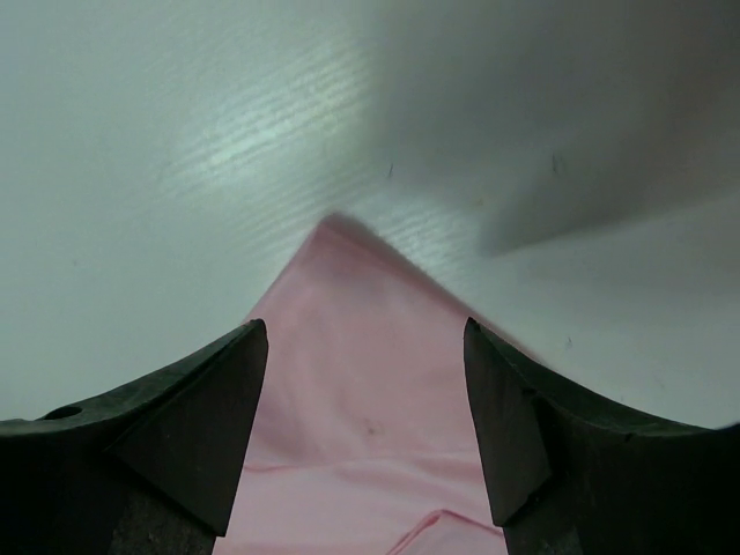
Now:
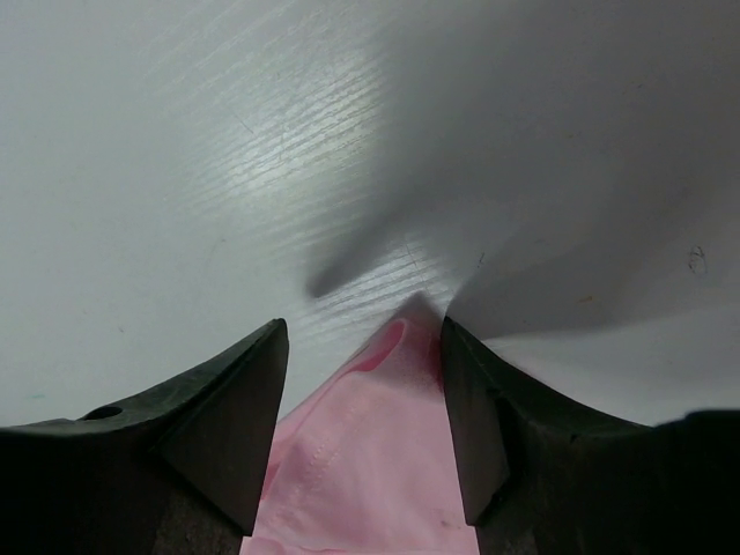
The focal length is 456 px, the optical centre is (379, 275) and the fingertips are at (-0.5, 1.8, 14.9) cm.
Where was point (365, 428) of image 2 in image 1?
[296, 342]
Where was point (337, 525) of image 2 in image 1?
[276, 438]
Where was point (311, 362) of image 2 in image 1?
[246, 276]
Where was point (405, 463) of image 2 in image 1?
[334, 374]
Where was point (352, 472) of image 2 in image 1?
[286, 387]
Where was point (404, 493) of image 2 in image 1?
[335, 404]
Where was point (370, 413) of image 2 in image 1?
[299, 326]
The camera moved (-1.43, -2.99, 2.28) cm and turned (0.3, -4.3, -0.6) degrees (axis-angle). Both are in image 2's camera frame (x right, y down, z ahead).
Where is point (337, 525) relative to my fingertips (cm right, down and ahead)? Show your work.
Same point in image 1: (276, 438)
Lens distortion: small
Corrected for the turn = (276, 438) rotated by (-0.3, 4.3, 0.6) degrees = (310, 437)
Shift in y = 437 - 525 = -88 px
Pixels from centre = 437 - 275 = 162 px
Depth = (focal length * move down - pixels from centre * move ahead) / shift = (456 * (-2.99) - 162 * 2.28) / (-88) = (-1363.44 - 369.36) / (-88) = -1732.8 / (-88) = 19.7 cm
Right of the camera = (x - centre x) * depth / focal length = (337 - 379) * 19.7 / 456 = -1.8 cm
Down from the camera = (y - centre y) * depth / focal length = (525 - 275) * 19.7 / 456 = 10.8 cm
From the fingertips = (right, down, depth) - fingertips = (-1.8, 10.8, 19.7) - (-0.5, 1.8, 14.9) = (-1.3, 9.0, 4.8) cm
Would the fingertips close on that exact spot? no
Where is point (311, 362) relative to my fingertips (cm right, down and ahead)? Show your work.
Same point in image 1: (246, 276)
Lens distortion: small
Corrected for the turn = (246, 276) rotated by (-0.3, 4.3, 0.6) degrees = (282, 277)
Shift in y = 277 - 362 = -85 px
Pixels from centre = 277 - 275 = 2 px
Depth = (focal length * move down - pixels from centre * move ahead) / shift = (456 * (-2.99) - 2 * 2.28) / (-85) = (-1363.44 - 4.56) / (-85) = -1368 / (-85) = 16.1 cm
Right of the camera = (x - centre x) * depth / focal length = (311 - 379) * 16.1 / 456 = -2.4 cm
Down from the camera = (y - centre y) * depth / focal length = (362 - 275) * 16.1 / 456 = 3.1 cm
From the fingertips = (right, down, depth) - fingertips = (-2.4, 3.1, 16.1) - (-0.5, 1.8, 14.9) = (-1.9, 1.3, 1.2) cm
Would the fingertips close on that exact spot? maybe
